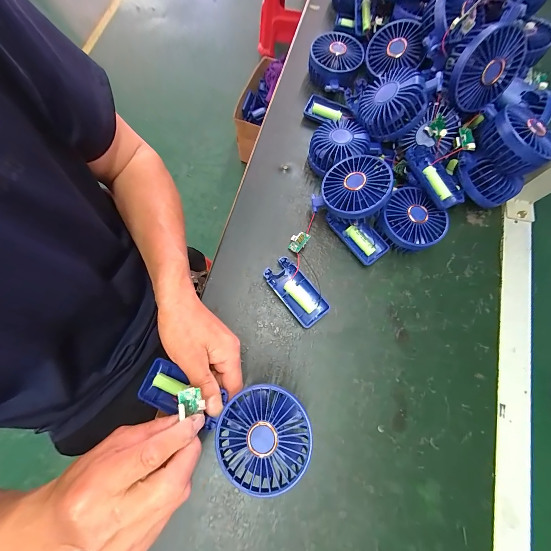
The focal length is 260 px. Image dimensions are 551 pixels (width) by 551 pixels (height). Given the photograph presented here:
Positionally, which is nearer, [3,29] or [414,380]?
[3,29]

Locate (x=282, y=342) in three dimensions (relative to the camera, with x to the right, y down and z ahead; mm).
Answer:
(9, 86, 341)

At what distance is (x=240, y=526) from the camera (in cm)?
28.4

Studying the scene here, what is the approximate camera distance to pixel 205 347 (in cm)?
25.9

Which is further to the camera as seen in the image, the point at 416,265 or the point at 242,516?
the point at 416,265

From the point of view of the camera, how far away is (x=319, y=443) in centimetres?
30.9

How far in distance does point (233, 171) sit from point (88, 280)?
3.353ft

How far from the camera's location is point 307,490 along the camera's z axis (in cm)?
29.5

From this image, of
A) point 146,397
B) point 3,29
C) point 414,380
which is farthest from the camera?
point 414,380

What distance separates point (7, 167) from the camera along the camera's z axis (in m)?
0.197

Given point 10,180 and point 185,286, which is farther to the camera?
point 185,286

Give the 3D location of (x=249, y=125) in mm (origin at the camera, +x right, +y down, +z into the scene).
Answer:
(-102, -588, 1035)

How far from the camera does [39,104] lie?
21.7 centimetres

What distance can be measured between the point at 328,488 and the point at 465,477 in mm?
159

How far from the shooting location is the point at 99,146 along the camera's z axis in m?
0.287

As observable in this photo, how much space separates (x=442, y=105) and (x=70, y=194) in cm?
47.2

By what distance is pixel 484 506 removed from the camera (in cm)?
29.4

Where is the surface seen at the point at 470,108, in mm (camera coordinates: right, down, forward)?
(269, -230, 365)

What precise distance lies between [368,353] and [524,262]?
270mm

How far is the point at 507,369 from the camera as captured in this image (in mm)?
341

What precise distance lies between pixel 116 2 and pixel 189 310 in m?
2.295

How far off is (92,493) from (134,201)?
298 mm

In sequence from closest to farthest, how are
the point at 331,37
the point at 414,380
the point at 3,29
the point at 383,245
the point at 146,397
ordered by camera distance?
the point at 3,29 → the point at 146,397 → the point at 414,380 → the point at 383,245 → the point at 331,37
